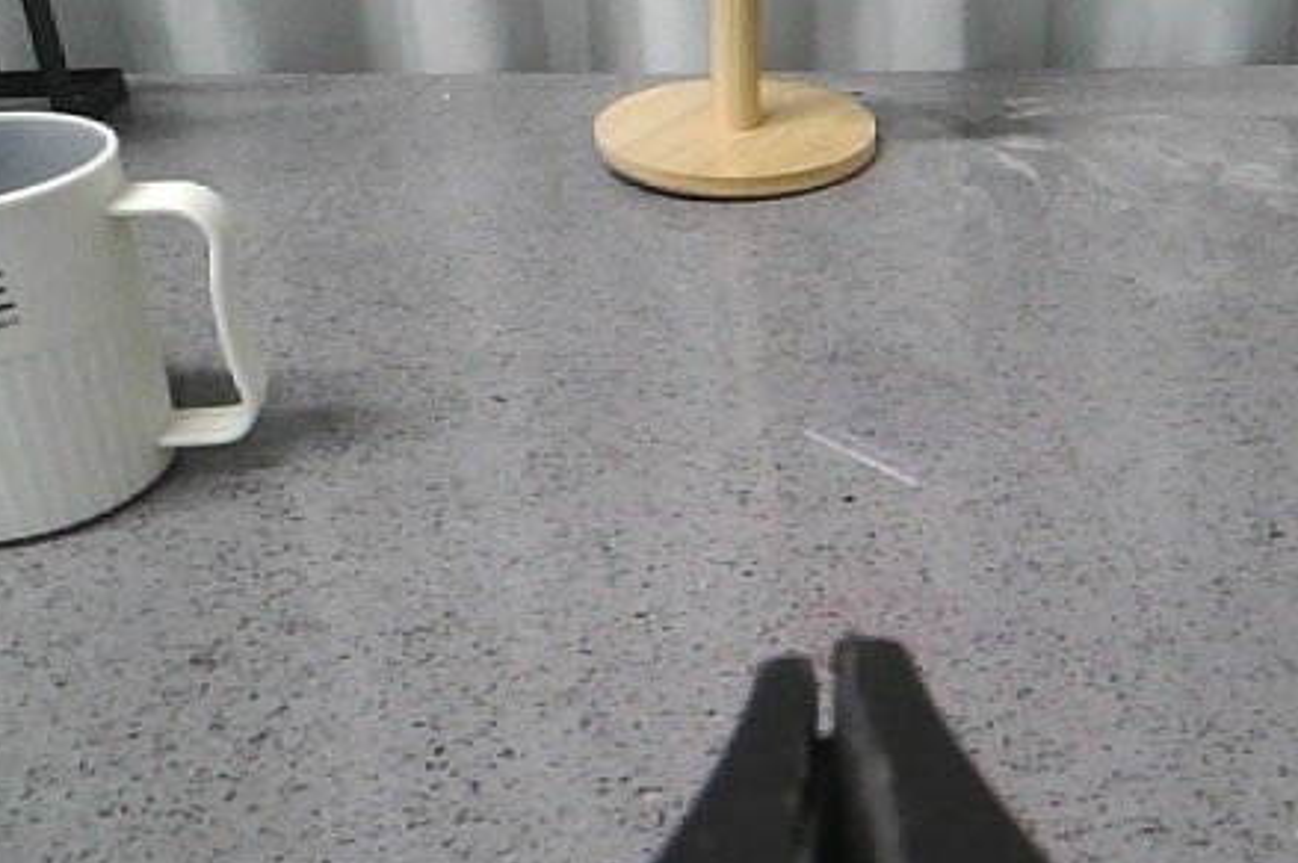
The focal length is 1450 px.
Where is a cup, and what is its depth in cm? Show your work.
Pixel: (16, 367)
Edges: (73, 116), (73, 527)
Size in pixels = 527 - 116 = 411 px
Physical size: about 11.2 cm
Distance from the camera = focal length * physical size / size in pixels = 1450 * 11.2 / 411 = 39.5 cm
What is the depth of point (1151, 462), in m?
0.421
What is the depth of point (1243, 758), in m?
0.314
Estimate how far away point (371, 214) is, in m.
0.605
